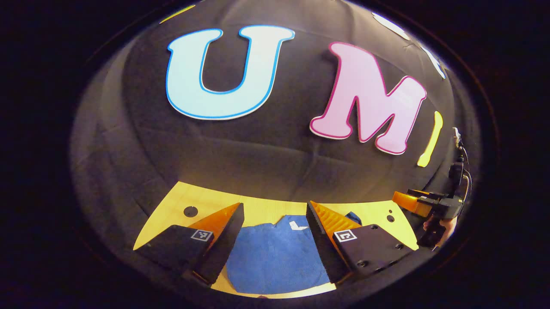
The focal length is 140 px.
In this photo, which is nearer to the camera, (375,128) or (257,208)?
(375,128)

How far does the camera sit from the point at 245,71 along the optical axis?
0.657 ft

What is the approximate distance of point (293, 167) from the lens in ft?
1.149

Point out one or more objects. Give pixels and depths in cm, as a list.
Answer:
- worktop (266,208): 46.8 cm

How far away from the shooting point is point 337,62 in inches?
7.08

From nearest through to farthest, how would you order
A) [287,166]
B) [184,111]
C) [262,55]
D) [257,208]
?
1. [262,55]
2. [184,111]
3. [287,166]
4. [257,208]

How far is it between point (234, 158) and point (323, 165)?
0.229 metres

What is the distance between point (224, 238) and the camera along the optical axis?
0.261 ft

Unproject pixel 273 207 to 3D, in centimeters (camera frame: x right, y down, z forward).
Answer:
(-0.6, 20.2, 47.4)

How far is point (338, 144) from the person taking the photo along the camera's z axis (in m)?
0.303

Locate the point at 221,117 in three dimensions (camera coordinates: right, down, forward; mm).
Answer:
(-114, -99, 263)

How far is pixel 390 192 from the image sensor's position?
18.22 inches

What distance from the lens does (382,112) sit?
225 mm

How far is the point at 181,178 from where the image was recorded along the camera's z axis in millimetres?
400

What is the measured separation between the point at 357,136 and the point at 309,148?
0.127 meters

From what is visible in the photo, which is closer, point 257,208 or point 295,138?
point 295,138

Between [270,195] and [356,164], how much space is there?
0.942 feet

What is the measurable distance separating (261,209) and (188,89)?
0.470 meters
